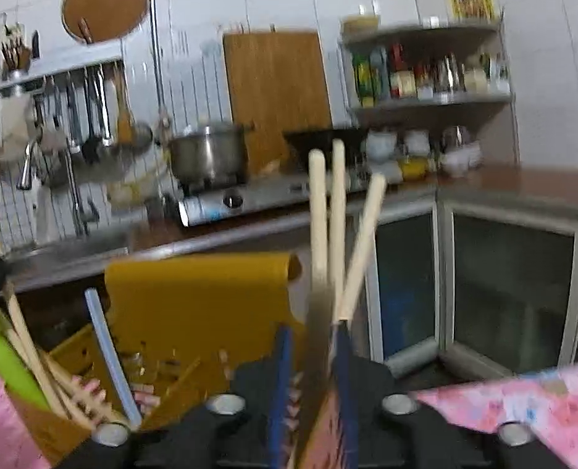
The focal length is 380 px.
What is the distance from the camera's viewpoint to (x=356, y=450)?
0.069m

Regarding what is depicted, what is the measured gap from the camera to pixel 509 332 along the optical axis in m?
1.032

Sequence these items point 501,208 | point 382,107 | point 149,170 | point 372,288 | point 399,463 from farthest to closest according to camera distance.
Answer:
point 382,107 → point 149,170 → point 372,288 → point 501,208 → point 399,463

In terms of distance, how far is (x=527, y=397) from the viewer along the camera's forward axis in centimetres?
23.8

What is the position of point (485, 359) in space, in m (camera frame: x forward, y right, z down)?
(1.140, 0.673, 0.436)

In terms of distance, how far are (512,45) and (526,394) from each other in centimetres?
158.6

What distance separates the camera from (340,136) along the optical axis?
1.231 metres

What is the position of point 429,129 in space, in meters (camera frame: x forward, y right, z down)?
(1.672, 0.662, -0.498)

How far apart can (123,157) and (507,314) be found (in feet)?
4.748

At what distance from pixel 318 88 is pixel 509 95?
83.0 centimetres

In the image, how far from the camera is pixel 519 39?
1224 millimetres

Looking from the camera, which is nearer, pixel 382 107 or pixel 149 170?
pixel 149 170

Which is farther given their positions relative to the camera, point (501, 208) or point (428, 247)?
point (428, 247)

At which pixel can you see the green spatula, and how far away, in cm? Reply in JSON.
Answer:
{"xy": [0, 352], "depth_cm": 13.3}

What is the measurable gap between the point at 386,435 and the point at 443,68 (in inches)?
63.18

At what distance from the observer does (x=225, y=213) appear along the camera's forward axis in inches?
39.44

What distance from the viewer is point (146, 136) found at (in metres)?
1.332

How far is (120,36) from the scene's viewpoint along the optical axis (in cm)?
123.0

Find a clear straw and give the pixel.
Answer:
(112,352)
